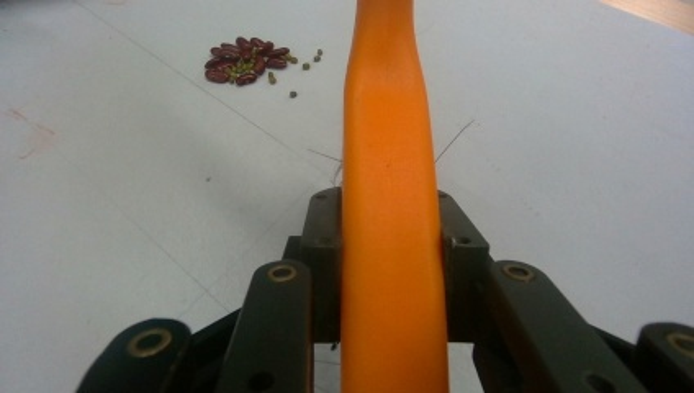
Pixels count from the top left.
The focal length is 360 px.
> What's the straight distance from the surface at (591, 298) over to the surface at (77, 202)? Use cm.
28.4 cm
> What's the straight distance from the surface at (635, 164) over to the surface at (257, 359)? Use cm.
27.0 cm
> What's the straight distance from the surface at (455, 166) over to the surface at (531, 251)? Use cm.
6.5 cm
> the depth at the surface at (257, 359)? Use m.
0.050 m
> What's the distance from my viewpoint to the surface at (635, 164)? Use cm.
22.7 cm
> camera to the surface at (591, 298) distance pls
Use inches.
7.2 in
